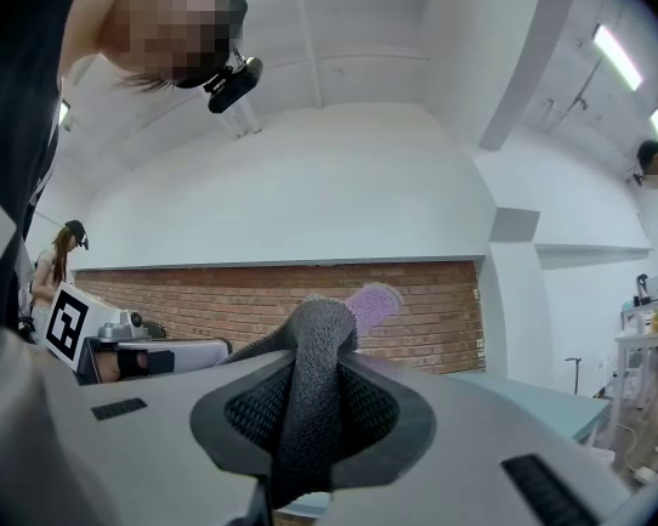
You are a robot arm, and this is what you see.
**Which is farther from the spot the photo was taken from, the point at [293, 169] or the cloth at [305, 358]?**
the point at [293, 169]

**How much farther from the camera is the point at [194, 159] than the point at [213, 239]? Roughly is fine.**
approx. 0.4 m

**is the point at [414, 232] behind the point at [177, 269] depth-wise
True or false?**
false

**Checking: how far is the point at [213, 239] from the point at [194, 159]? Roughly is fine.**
approx. 1.2 m

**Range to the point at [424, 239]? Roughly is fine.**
approx. 1.0 m

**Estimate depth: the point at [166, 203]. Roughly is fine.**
approx. 1.4 m

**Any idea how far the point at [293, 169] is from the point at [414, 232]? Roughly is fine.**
approx. 1.0 m

